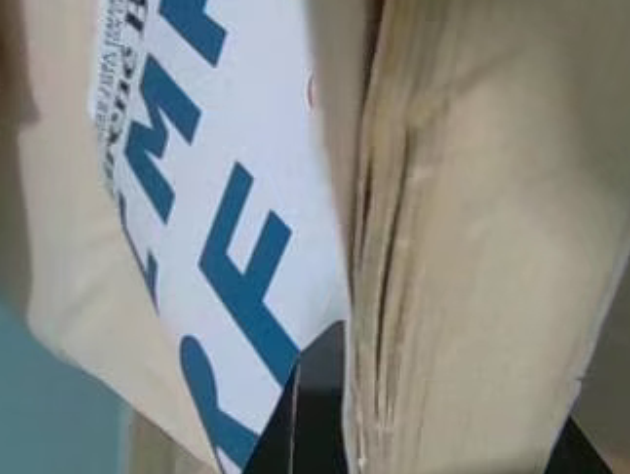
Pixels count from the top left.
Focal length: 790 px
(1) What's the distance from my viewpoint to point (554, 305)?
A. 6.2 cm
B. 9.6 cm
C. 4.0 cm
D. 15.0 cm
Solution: A
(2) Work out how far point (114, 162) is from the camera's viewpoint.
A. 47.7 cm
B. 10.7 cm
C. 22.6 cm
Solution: C
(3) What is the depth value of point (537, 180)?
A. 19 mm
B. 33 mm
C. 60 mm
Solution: C
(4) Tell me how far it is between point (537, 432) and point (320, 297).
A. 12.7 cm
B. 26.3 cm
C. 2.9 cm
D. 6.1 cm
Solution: D
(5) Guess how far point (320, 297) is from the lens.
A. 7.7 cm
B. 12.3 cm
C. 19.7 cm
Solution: B
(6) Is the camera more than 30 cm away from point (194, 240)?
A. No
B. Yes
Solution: A
